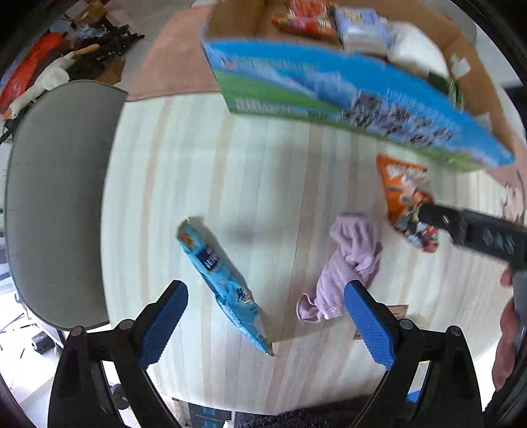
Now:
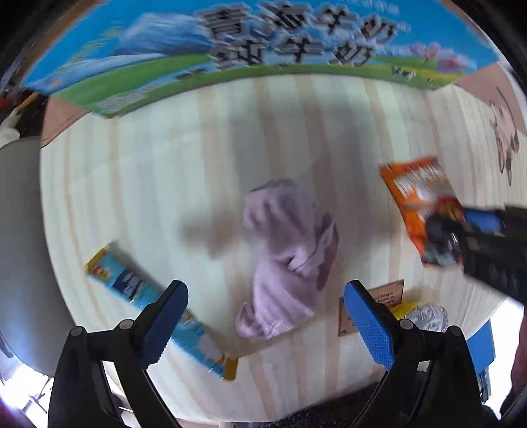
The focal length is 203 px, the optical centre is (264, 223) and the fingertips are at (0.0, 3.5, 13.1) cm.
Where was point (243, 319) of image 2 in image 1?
[302, 304]
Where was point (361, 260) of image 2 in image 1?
[385, 282]
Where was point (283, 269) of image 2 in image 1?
[350, 270]
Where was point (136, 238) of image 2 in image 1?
[223, 220]
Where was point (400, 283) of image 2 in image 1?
[405, 307]
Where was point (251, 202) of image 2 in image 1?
[343, 221]
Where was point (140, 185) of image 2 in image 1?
[246, 180]
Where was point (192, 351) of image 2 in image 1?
[247, 326]
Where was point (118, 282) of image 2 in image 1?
[203, 253]
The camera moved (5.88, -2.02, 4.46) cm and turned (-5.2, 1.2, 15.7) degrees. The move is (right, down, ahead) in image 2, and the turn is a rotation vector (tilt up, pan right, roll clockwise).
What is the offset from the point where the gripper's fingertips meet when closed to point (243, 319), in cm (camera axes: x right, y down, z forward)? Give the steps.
In image 1: (302, 304)
Lens distortion: too large to triangulate
Depth by eye ≈ 13.8 cm
Right of the camera ≈ -1.6 cm
Down from the camera ≈ 7.1 cm
Offset = (right, down, depth) - fingertips = (-1.6, 7.1, 13.8) - (0.0, 3.5, 13.1) = (-1.6, 3.6, 0.7) cm
Between the fingers? no
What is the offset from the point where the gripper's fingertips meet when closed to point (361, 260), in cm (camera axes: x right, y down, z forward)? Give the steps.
In image 1: (385, 282)
Lens distortion: large, but it mostly cancels out here
Without the rotation = (385, 282) rotated by (5.2, -1.2, -15.7) degrees = (386, 229)
Disparity in y = 229 - 260 = -31 px
Pixels from centre = 229 - 223 = 6 px
Depth = (focal length · move down - pixels from centre · move ahead) / disparity = (203 · (-2.02) - 6 · 4.46) / (-31) = (-410.06 - 26.76) / (-31) = -436.82 / (-31) = 14.1 cm
Right of the camera ≈ 7.4 cm
Down from the camera ≈ 2.8 cm
Offset = (right, down, depth) - fingertips = (7.4, 2.8, 14.1) - (0.0, 3.5, 13.1) = (7.4, -0.7, 1.0) cm
Between the fingers? no
